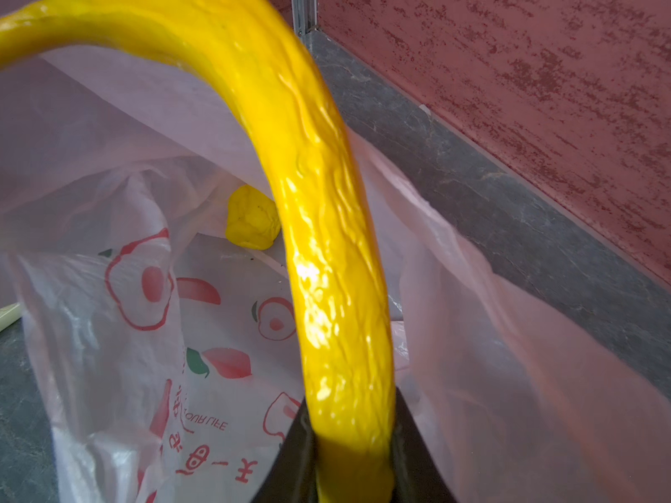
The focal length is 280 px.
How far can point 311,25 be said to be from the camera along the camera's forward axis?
565 millimetres

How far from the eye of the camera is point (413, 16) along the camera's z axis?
41.7 centimetres

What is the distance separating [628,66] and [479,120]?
0.179 m

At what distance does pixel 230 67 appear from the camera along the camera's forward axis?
66mm

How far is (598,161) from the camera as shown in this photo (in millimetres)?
351

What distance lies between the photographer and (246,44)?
0.065 m

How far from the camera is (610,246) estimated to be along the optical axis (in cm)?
38.3

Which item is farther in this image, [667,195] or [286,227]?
[667,195]

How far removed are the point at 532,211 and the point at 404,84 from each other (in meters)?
0.299

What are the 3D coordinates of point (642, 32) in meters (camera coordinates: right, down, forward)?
(0.300, -0.200, 0.258)

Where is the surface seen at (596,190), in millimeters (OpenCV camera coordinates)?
(363, -79, 375)

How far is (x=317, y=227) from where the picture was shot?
2.64 inches

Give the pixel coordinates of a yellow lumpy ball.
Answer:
(253,218)

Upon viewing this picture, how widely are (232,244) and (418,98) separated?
404 millimetres

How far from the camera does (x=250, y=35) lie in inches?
2.57

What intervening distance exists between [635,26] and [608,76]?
44mm

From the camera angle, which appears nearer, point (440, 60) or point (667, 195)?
point (667, 195)

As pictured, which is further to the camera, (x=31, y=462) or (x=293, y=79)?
(x=31, y=462)
